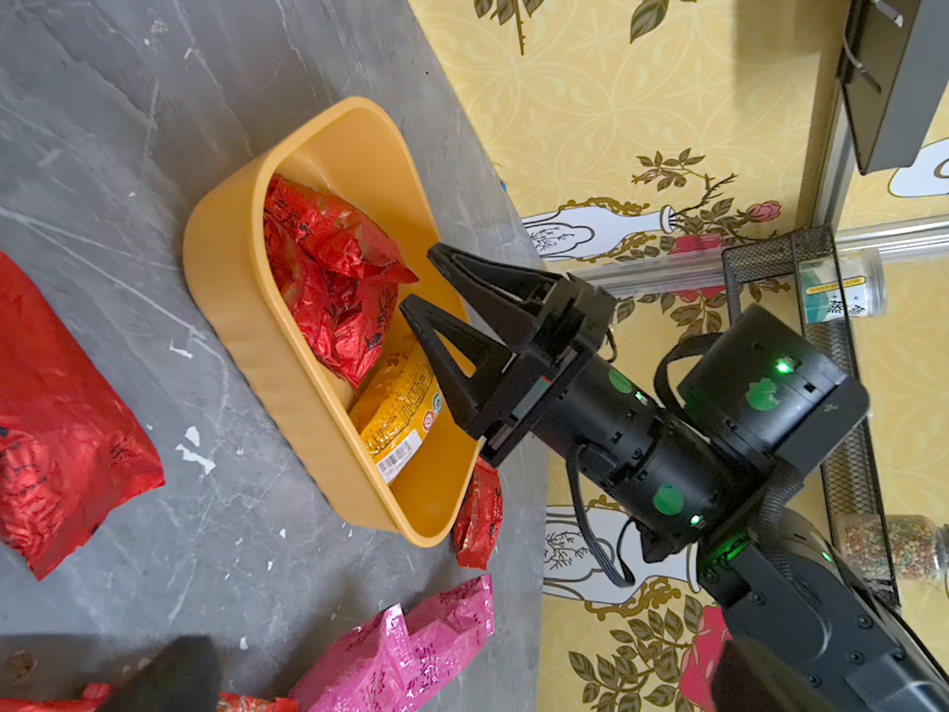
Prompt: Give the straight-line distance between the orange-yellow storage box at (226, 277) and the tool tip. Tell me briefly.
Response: The gap is 19.9 cm.

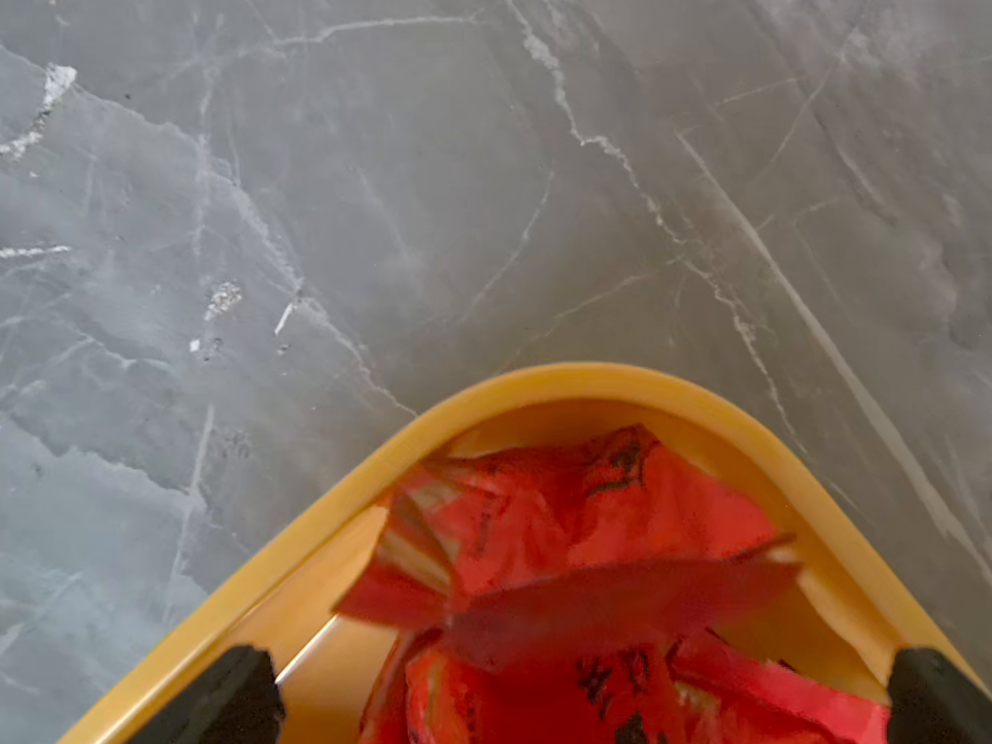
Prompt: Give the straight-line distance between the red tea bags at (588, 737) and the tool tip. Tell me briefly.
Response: The gap is 3.5 cm.

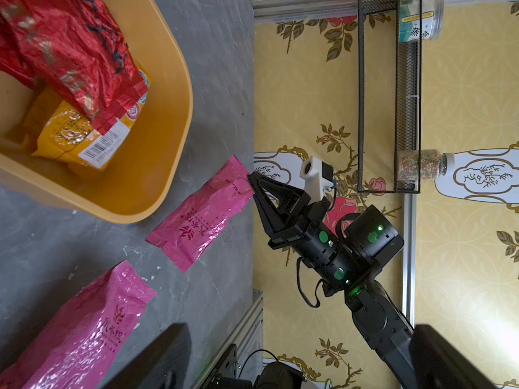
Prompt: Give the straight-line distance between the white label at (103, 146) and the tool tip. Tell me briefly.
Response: The gap is 20.7 cm.

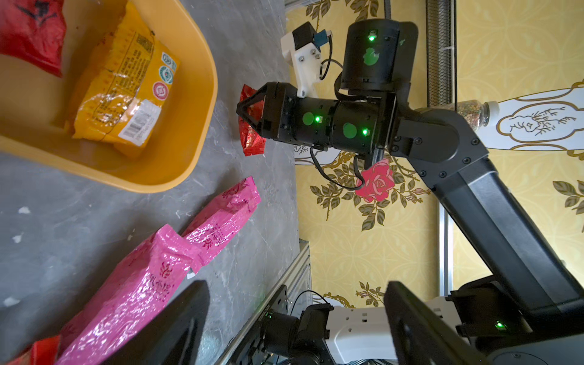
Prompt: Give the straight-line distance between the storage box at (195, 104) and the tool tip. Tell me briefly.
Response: The gap is 20.3 cm.

